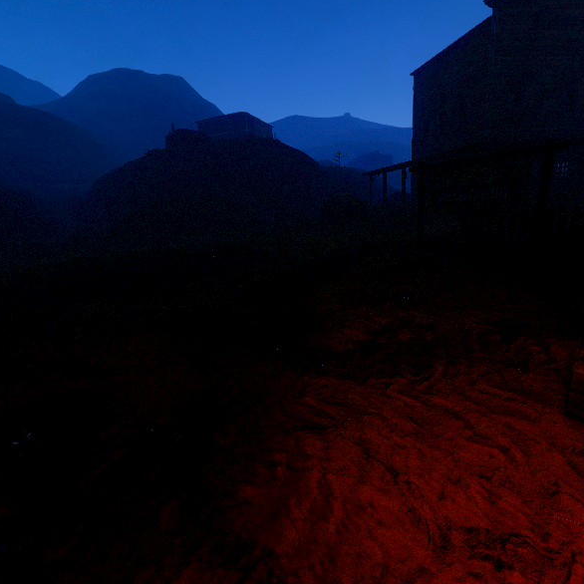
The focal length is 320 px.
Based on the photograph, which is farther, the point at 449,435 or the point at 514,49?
the point at 514,49

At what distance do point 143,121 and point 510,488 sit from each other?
281ft

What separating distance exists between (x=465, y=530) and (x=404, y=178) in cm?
2425

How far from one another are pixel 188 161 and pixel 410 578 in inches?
1258

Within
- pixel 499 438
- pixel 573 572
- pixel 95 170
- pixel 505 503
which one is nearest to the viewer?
pixel 573 572

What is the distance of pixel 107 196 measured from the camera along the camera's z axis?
29.2 meters

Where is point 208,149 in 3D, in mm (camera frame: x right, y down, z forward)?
(-7890, -13422, 29619)

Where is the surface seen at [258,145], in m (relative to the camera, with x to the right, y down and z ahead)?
(-3.30, -14.30, 30.64)

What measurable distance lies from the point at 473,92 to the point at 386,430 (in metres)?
25.5

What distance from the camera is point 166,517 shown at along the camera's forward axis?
1644 mm

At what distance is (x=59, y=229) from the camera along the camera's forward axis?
977 inches

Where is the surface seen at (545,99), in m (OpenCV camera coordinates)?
(15.91, -12.17, 20.47)

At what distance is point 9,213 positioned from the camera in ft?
72.5

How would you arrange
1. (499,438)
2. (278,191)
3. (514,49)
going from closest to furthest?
(499,438) < (514,49) < (278,191)

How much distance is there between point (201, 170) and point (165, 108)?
192ft

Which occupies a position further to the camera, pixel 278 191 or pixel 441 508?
pixel 278 191

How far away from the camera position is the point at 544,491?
67.5 inches

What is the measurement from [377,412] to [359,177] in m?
39.9

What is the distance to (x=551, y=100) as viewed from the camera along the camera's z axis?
20.6m

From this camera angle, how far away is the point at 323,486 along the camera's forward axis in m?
1.81

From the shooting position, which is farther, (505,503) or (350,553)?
(505,503)

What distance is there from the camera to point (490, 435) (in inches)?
82.6

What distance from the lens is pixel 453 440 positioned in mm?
2079
